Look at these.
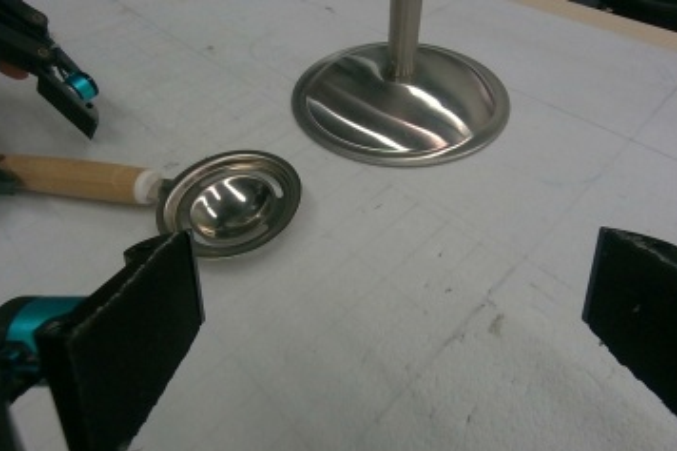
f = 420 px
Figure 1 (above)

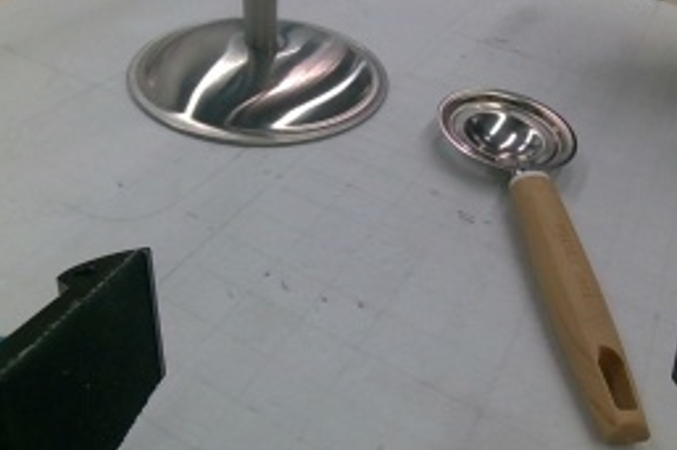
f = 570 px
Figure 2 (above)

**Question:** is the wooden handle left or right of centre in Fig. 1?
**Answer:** left

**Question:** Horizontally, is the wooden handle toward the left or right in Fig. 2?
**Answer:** right

